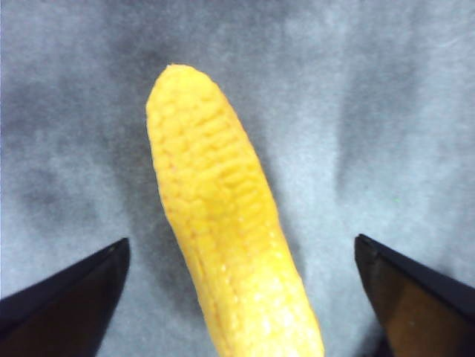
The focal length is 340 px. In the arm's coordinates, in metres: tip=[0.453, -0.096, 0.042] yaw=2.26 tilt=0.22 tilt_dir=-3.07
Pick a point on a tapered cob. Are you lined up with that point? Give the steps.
Tapered cob: pixel (223, 224)
Where the gripper would land: (234, 223)
Offset right in the picture: about -0.008 m
Offset up in the picture: about 0.013 m
Picture right, in the arm's axes = (cos(yaw), sin(yaw)) = (cos(2.26), sin(2.26)) = (-0.636, 0.772)
Picture up, in the arm's axes = (-sin(yaw), cos(yaw)) = (-0.772, -0.636)
Move = offset right * picture right + offset up * picture up = -0.008 * (-0.636, 0.772) + 0.013 * (-0.772, -0.636) = (-0.005, -0.014) m
New position = tip + move = (0.453, -0.096) + (-0.005, -0.014) = (0.448, -0.110) m
Distance to move = sqrt((-0.005)^2 + (-0.014)^2) = 0.015 m
Lined up (within 0.02 m)? 0.015 < 0.02, so yes
